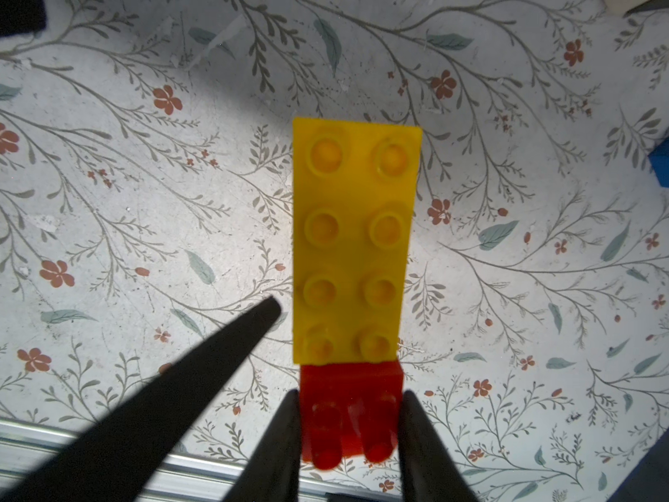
the yellow oblong brick located at (354, 239) grip opening: 3 centimeters
depth at the red brick located at (351, 386): 8 centimeters
the yellow oblong brick located at (354, 239) real-world length: 6 centimeters
the yellow oblong brick located at (354, 239) distance from lens: 8 centimeters
